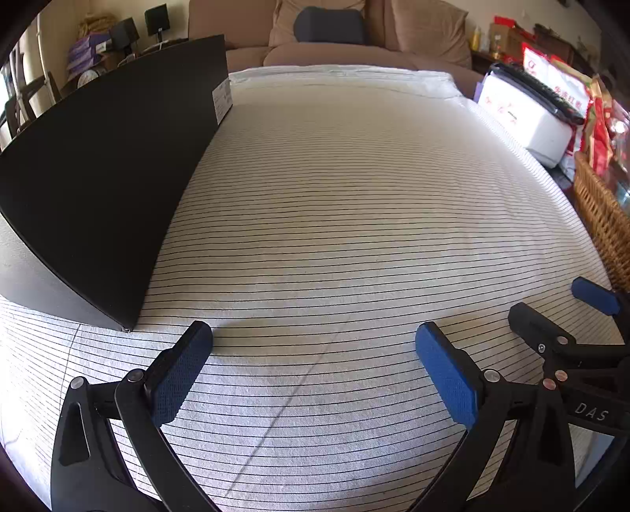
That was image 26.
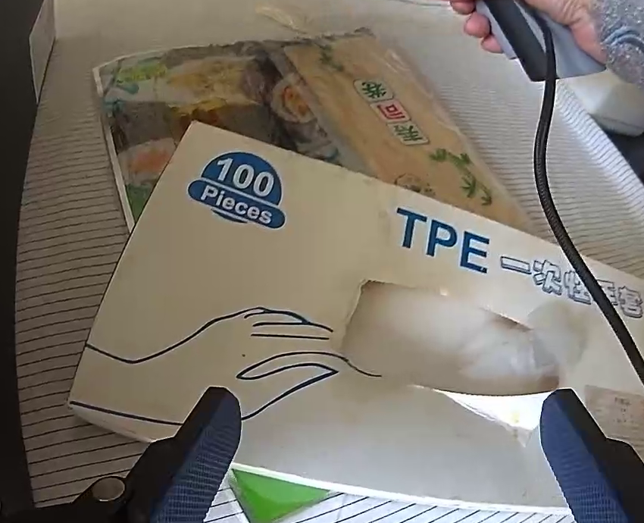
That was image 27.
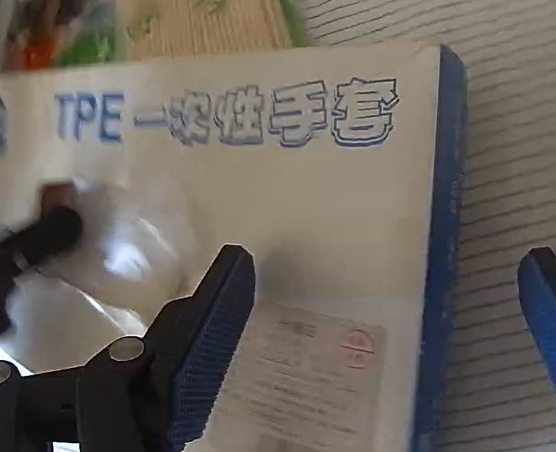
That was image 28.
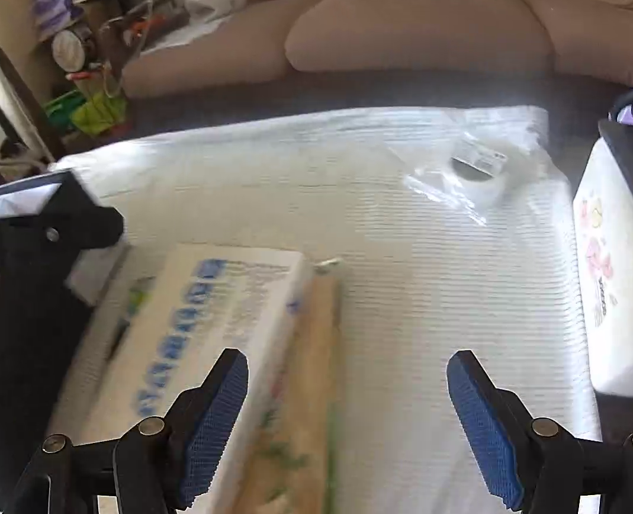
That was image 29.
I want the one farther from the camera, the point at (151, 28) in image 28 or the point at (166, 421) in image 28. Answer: point at (151, 28) in image 28
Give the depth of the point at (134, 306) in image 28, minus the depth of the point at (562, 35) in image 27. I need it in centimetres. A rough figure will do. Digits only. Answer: -4
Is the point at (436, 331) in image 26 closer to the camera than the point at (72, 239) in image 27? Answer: Yes.
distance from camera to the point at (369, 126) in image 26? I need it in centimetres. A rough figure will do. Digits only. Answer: 24
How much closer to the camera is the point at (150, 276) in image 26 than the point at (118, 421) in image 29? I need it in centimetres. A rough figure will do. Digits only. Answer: 8
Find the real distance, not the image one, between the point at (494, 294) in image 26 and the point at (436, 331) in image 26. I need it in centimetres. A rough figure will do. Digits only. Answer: 7
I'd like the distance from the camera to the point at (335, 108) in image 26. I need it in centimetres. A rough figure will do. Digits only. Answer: 27
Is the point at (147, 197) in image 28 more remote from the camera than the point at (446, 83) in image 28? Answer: Yes.
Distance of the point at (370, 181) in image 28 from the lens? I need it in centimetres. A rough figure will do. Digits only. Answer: 12
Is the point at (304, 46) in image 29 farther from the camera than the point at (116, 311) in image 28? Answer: Yes.
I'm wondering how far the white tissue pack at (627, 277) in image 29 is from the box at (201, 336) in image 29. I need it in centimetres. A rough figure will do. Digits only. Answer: 27
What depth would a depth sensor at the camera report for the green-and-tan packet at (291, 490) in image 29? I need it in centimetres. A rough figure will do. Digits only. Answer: 18
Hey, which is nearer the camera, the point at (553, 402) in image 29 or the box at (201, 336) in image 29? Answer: point at (553, 402) in image 29
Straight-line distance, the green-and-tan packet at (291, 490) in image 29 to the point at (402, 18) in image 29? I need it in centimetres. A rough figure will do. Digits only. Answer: 88
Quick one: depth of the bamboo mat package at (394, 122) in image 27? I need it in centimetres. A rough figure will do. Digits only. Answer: 28
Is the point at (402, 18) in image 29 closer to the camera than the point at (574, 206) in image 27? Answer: No.
